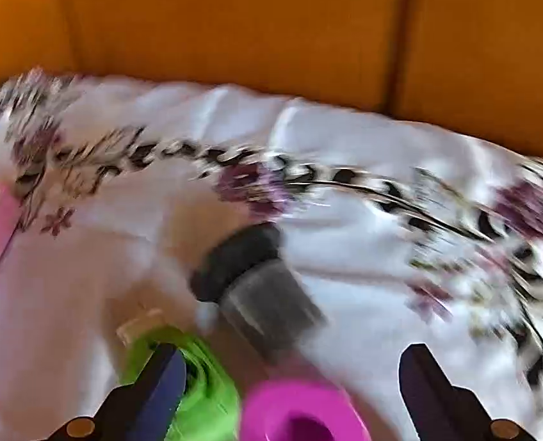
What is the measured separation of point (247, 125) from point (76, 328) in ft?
0.701

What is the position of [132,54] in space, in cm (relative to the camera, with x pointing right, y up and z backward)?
(-16.7, 20.1, -42.4)

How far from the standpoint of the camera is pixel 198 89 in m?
0.392

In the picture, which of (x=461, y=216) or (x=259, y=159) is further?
(x=259, y=159)

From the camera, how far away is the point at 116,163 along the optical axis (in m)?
0.306

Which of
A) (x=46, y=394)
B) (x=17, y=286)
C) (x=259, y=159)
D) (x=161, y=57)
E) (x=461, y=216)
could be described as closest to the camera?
(x=46, y=394)

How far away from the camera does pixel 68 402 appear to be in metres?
0.180

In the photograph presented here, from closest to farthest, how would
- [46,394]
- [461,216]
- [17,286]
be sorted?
[46,394] → [17,286] → [461,216]

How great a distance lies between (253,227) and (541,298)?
7.72 inches

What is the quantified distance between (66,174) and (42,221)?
5.3cm

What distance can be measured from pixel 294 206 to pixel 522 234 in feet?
0.565

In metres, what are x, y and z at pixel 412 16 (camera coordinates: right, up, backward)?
(0.126, 0.188, -0.309)

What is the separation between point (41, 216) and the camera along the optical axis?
26.9 cm

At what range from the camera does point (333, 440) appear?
0.141 m

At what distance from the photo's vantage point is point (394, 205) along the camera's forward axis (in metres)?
0.270

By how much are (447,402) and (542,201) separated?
0.270 m

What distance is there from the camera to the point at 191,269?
0.777 ft

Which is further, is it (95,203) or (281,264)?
(95,203)

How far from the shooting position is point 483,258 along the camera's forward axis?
0.238 m

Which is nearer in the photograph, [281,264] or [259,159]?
[281,264]

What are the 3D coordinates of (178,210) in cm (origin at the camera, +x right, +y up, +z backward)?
(-6.4, 0.7, -27.0)

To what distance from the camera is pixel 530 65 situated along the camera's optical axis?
29.4 cm

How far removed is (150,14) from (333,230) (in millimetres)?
317
